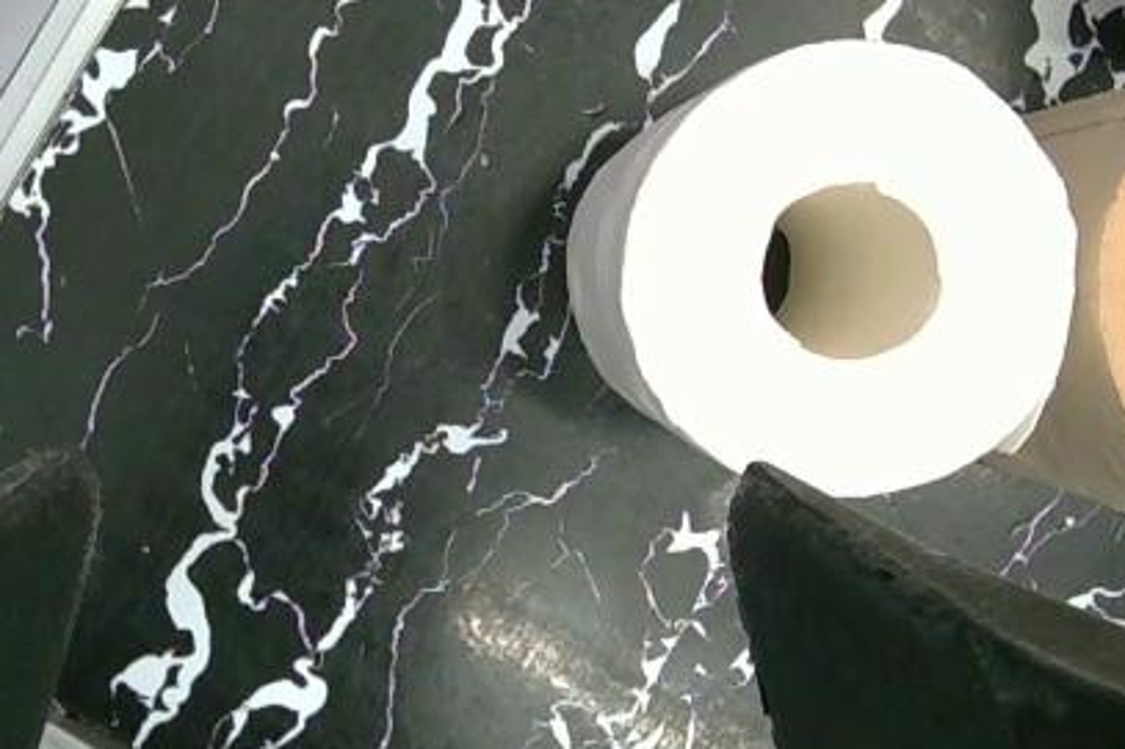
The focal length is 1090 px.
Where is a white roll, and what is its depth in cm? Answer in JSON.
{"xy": [838, 263], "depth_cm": 29.2}
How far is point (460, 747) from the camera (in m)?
0.35
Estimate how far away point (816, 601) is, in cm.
11.6
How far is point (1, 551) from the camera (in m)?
0.12
